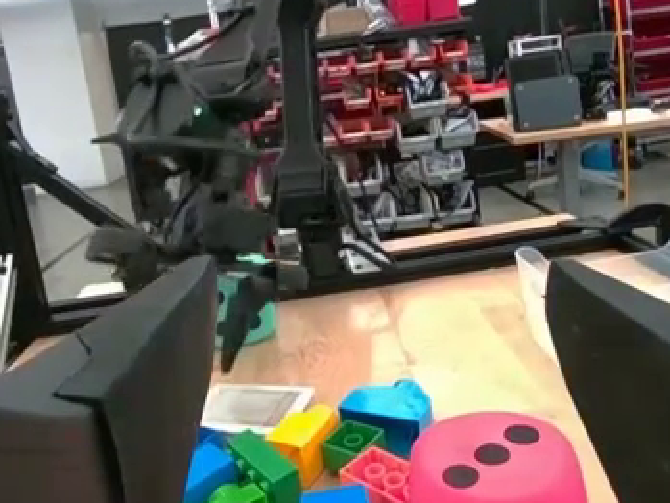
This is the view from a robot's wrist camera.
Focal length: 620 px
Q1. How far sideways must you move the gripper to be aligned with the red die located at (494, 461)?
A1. 6.5 cm right

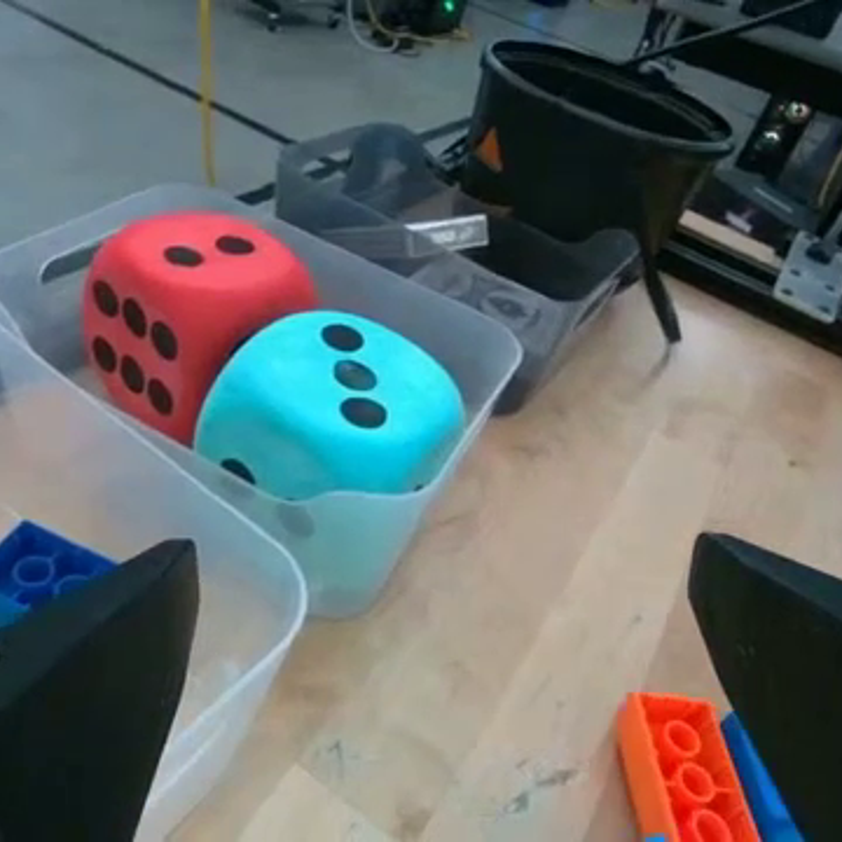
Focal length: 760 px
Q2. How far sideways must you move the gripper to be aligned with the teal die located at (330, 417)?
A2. 2.5 cm left

